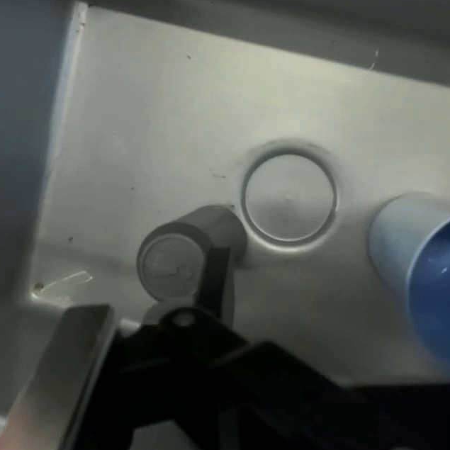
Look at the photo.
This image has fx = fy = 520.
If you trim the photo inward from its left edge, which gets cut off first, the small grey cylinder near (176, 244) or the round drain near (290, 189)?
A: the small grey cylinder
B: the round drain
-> A
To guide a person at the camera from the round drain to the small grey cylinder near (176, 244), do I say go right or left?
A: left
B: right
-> A
